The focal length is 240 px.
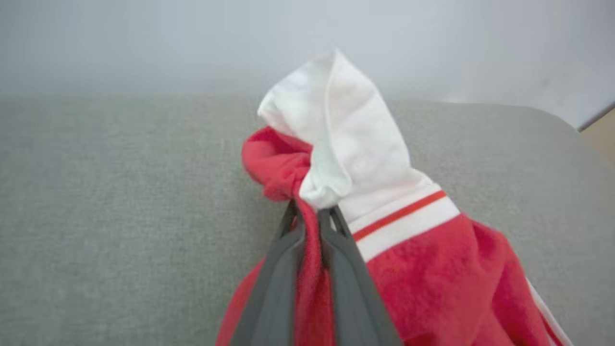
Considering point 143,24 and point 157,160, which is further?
point 143,24

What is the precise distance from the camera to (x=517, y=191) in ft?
0.763

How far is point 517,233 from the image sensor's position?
196 mm

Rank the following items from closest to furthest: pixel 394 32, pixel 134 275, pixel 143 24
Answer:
pixel 134 275
pixel 143 24
pixel 394 32

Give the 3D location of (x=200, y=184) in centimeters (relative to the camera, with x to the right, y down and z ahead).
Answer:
(-7.8, 1.4, 17.3)

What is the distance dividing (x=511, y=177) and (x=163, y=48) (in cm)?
54.5

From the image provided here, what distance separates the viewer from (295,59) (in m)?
0.482

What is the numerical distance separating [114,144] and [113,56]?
1.096 feet

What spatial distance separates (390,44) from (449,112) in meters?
0.260

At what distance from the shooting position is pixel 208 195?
167 millimetres

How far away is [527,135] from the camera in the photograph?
0.327 meters

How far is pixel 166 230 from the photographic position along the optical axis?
147 millimetres

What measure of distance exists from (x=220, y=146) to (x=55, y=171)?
11.5 cm

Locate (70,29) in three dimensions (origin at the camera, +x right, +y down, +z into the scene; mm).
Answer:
(-372, -215, 350)

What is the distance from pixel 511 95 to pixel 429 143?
0.715m

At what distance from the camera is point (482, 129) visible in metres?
0.307

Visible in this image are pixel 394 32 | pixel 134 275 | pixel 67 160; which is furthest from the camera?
pixel 394 32

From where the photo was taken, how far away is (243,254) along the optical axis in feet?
0.478

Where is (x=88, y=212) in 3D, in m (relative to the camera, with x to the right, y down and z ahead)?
(-0.139, 0.030, 0.145)

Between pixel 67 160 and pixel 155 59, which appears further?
pixel 155 59

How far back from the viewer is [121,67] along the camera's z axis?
1.372ft

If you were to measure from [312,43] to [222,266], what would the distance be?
0.446 metres

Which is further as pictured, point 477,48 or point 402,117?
point 477,48
